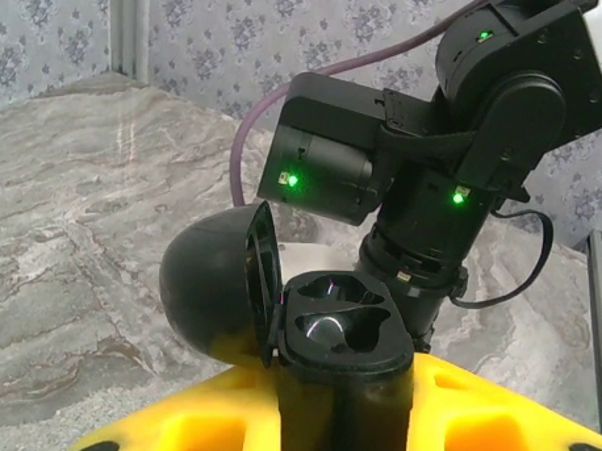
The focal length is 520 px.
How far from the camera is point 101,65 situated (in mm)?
795

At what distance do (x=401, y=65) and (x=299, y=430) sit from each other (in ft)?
2.12

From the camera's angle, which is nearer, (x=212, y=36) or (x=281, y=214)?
(x=281, y=214)

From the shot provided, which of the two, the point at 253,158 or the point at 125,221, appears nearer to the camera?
the point at 125,221

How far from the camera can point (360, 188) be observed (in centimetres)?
26.0

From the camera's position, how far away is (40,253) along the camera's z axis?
45.2 centimetres

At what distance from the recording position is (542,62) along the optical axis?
209 millimetres

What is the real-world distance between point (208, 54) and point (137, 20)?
122 mm

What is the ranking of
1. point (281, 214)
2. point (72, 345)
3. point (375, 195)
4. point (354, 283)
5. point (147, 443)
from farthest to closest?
point (281, 214)
point (72, 345)
point (375, 195)
point (354, 283)
point (147, 443)

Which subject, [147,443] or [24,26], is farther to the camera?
[24,26]

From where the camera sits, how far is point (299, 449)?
7.4cm

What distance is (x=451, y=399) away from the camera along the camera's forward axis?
73 mm

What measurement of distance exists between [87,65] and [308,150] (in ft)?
2.09

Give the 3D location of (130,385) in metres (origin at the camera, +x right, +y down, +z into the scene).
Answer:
(-0.116, 0.110, 0.367)

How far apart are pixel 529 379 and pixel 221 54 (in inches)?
23.45

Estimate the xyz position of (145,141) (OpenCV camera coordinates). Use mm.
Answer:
(-187, -102, 628)

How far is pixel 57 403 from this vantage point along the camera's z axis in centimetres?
34.8

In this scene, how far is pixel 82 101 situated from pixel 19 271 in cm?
32.1

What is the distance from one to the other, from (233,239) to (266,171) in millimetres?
184

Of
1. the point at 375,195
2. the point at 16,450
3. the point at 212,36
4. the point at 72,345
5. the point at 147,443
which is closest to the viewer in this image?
the point at 147,443

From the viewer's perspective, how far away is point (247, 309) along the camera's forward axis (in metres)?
0.07

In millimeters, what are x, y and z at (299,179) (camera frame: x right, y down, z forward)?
(-1, -23, 259)

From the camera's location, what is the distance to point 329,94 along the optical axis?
25.7 cm
